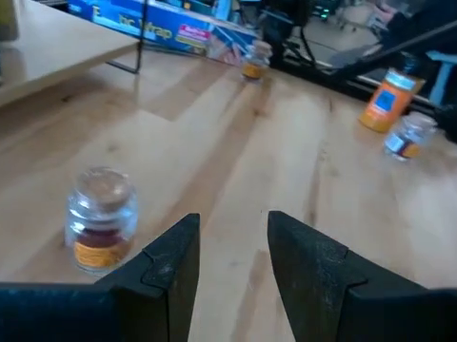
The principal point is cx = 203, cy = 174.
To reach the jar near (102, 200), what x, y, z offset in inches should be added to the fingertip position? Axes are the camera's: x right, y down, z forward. -2.5, -0.2, 2.0
